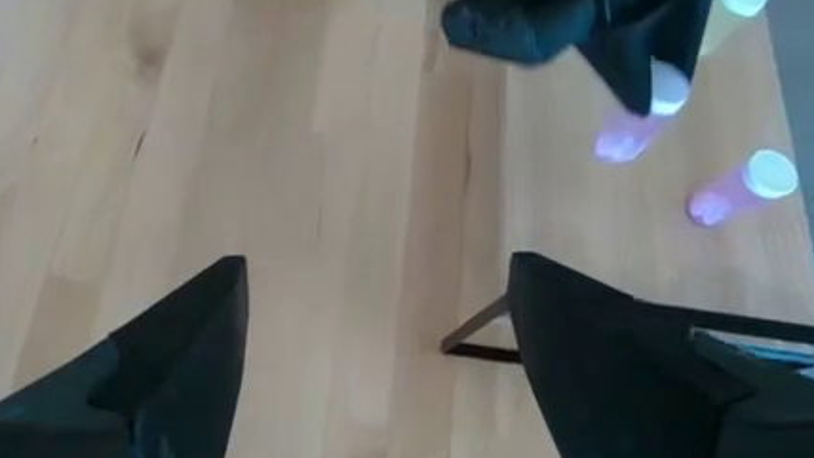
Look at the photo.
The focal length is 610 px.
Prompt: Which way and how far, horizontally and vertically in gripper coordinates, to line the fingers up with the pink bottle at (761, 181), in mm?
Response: right: 225, then down: 60

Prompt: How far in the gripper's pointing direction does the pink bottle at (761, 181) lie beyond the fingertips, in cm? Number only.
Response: 21.1

